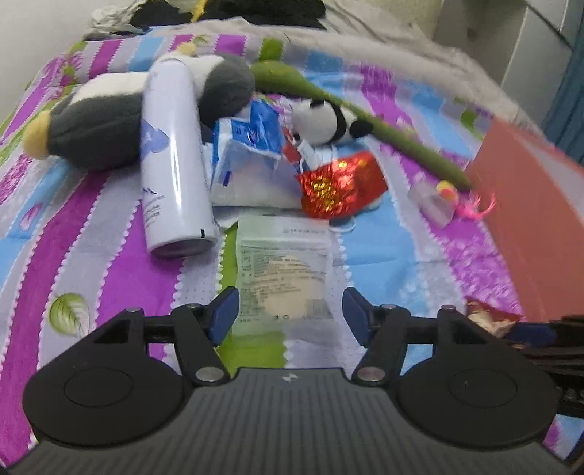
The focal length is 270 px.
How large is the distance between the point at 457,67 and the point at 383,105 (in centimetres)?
58.7

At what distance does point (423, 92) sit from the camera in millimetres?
505

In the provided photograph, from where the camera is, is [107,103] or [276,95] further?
[276,95]

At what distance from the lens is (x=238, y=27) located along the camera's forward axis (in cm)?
49.0

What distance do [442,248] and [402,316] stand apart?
20.2 centimetres

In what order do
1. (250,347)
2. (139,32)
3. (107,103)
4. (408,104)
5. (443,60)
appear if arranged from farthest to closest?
(139,32)
(443,60)
(408,104)
(107,103)
(250,347)

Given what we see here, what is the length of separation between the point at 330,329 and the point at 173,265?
132 mm

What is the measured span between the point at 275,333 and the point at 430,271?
0.506 ft

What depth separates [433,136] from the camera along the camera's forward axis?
43.0 cm

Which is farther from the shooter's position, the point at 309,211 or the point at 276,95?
the point at 276,95

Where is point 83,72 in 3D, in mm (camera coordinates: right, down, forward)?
(-512, -387, 436)

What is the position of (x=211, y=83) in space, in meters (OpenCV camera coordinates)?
(-0.096, -0.177, 0.285)

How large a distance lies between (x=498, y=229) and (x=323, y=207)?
9.29 inches

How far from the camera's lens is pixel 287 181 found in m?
0.25

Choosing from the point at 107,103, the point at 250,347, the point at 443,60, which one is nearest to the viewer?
the point at 250,347

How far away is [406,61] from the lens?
0.52 metres

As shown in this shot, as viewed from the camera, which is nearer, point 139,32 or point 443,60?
point 443,60

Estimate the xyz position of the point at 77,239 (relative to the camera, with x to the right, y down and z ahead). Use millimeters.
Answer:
(-207, 9, 205)

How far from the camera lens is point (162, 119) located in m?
0.21

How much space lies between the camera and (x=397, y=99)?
500 millimetres

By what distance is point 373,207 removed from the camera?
280 mm

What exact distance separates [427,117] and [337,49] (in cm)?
24.6

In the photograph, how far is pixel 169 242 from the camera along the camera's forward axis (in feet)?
0.60
